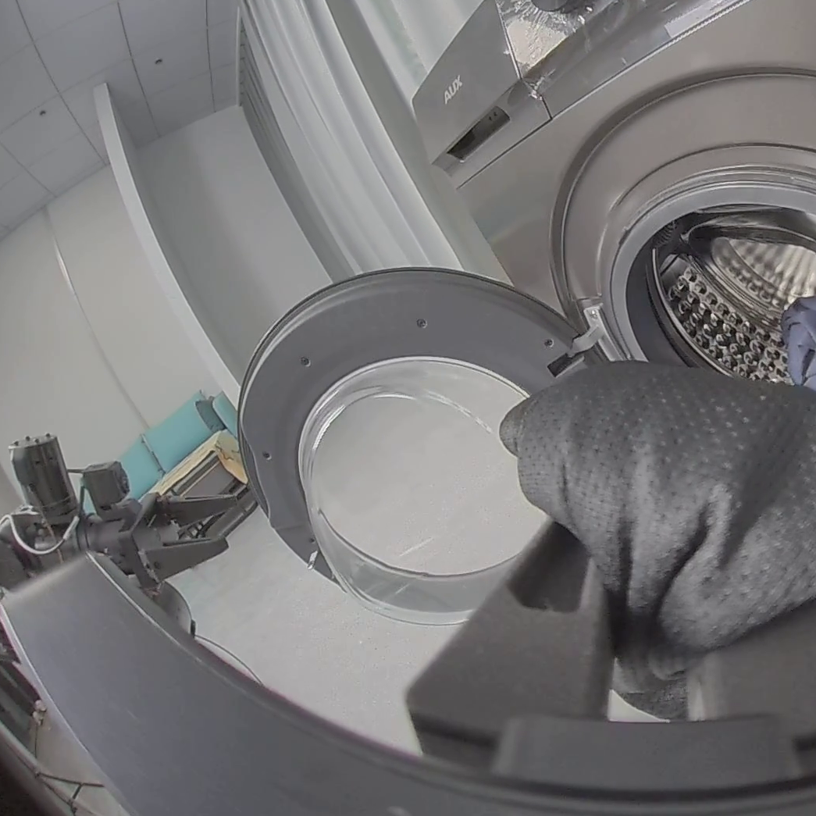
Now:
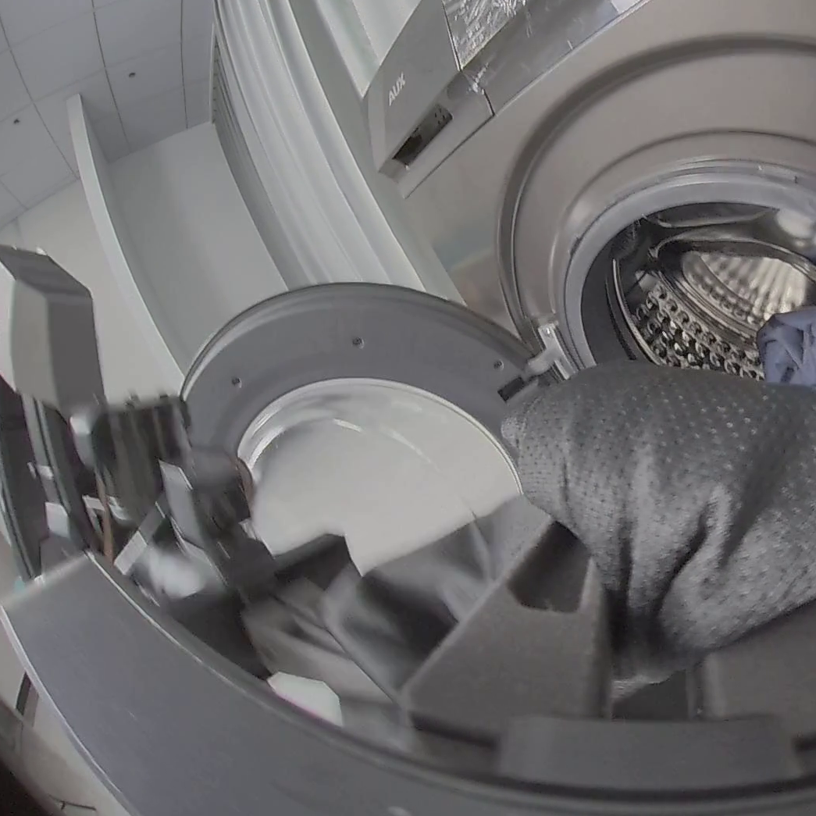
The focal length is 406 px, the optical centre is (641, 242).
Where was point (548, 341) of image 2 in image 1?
[592, 321]
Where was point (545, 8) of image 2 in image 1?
[603, 28]
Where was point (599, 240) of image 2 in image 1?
[645, 233]
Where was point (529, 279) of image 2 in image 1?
[577, 264]
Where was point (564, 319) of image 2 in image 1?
[609, 302]
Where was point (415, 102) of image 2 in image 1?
[472, 103]
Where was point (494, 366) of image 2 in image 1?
[545, 344]
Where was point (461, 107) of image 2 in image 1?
[520, 111]
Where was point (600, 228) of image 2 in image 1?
[646, 223]
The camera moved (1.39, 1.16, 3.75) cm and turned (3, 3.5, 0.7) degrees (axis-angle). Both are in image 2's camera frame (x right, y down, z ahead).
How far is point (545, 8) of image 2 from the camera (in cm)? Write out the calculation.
Same point in image 1: (603, 28)
Lens distortion: too large to triangulate
Depth ≈ 21.6 cm
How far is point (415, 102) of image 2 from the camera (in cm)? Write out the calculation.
Same point in image 1: (472, 103)
Lens distortion: too large to triangulate
Depth ≈ 30.7 cm
